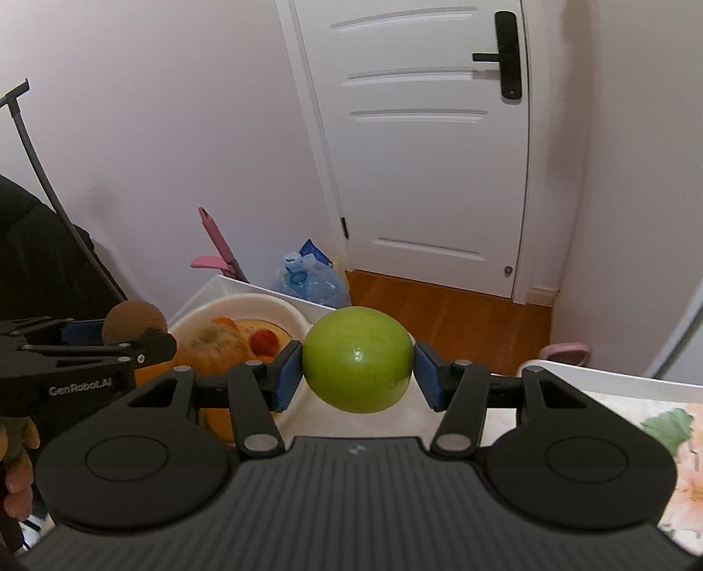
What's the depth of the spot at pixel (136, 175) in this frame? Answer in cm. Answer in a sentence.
The picture puts the spot at pixel (136, 175) at a depth of 65.0 cm.
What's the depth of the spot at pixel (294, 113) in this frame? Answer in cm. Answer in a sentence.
The picture puts the spot at pixel (294, 113) at a depth of 110.3 cm.
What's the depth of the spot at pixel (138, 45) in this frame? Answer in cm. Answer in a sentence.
The picture puts the spot at pixel (138, 45) at a depth of 52.3 cm.
